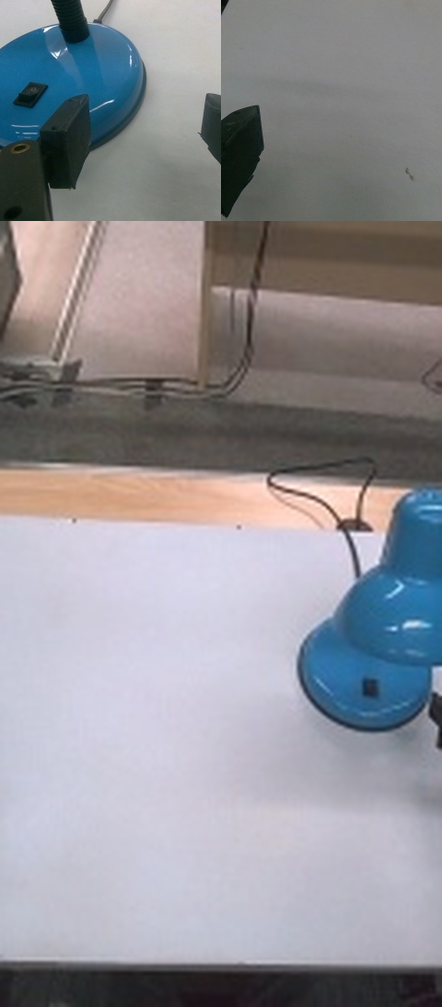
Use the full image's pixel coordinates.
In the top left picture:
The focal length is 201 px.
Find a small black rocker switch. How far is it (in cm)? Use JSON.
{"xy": [31, 95], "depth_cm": 13.5}
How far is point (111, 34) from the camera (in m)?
0.18
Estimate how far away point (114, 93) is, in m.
0.14
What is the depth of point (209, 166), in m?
0.13
